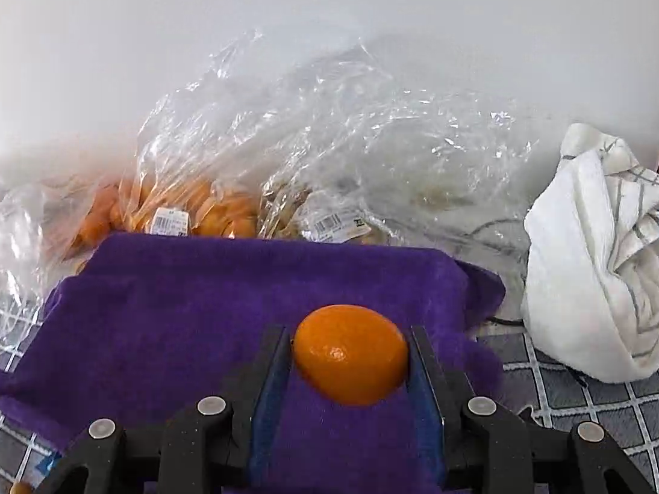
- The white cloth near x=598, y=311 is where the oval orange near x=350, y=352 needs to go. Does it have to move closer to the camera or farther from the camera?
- Farther.
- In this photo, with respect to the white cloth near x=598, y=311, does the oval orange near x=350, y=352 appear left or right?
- Left.
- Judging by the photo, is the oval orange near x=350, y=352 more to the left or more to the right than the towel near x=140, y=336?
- Right.
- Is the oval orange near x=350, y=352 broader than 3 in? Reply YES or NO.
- NO.
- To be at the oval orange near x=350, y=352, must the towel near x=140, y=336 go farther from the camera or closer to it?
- Closer.
